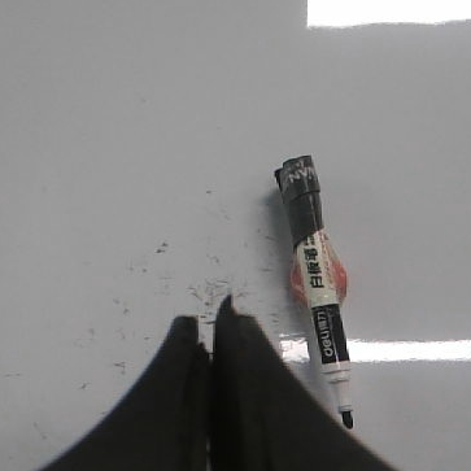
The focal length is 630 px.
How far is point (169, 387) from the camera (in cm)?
9.4
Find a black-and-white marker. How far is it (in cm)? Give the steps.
Location: (319, 292)
Endpoints: (294, 159), (352, 408)
Size in pixels = √((352 − 294)² + (408 − 159)²) = 256 px
Actual size ≈ 13.0 cm
Distance = focal length × actual size ÷ size in pixels = 630 × 13.0 ÷ 256 = 32.0 cm
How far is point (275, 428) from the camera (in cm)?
8.0
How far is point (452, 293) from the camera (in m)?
0.339
